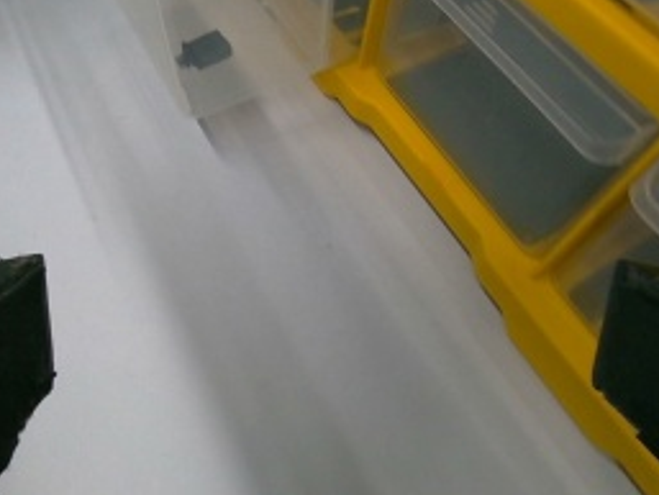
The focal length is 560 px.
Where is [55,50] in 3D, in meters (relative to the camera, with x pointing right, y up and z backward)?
(-0.148, 0.107, -0.283)

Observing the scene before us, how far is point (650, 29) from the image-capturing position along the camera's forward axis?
14.2cm

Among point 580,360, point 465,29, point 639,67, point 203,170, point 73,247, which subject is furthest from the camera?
point 203,170

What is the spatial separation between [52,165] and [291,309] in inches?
5.22

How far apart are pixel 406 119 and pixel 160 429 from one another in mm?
165

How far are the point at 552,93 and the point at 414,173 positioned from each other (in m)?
0.095

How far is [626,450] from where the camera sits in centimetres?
20.2

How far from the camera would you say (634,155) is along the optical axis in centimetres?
15.7

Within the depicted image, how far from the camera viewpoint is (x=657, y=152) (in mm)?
150

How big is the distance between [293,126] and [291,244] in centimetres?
6.6

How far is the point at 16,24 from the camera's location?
0.290 meters

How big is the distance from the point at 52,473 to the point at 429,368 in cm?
14.4

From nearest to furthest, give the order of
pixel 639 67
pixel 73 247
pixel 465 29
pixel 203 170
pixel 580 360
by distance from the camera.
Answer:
pixel 639 67 < pixel 465 29 < pixel 580 360 < pixel 73 247 < pixel 203 170

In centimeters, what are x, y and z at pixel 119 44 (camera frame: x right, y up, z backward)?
(-11.5, 11.1, -29.0)

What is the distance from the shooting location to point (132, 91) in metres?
0.275

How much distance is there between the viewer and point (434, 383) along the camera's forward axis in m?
0.221

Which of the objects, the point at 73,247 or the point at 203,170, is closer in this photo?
the point at 73,247

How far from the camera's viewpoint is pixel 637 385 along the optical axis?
0.287 ft

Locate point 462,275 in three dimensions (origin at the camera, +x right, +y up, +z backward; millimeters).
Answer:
(55, -12, -244)

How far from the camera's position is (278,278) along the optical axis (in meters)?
0.234

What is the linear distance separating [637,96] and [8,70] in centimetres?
28.2

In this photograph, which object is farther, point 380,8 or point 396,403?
point 380,8

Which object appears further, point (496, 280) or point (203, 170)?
point (203, 170)
